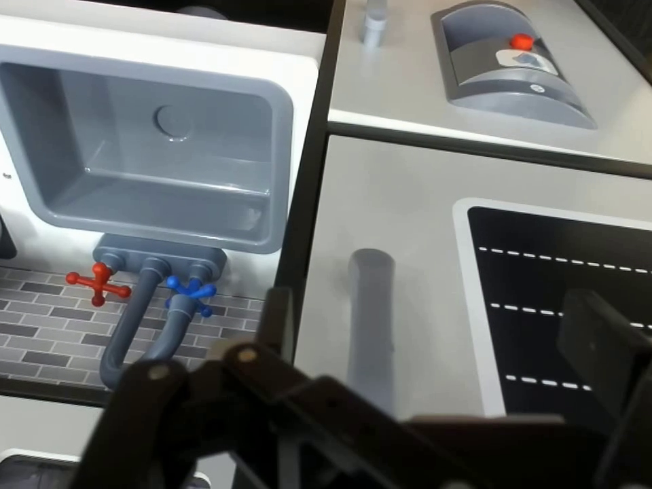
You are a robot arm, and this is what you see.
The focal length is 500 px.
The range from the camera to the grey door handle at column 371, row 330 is 0.178 m.
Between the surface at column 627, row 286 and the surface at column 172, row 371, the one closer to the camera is the surface at column 172, row 371.
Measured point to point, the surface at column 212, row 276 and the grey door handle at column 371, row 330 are 0.362 m apart.
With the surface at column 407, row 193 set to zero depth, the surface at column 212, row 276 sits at 0.230 m.
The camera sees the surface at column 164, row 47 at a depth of 0.377 m.
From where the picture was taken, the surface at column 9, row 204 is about 0.505 m away.
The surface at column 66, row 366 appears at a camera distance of 0.494 m.
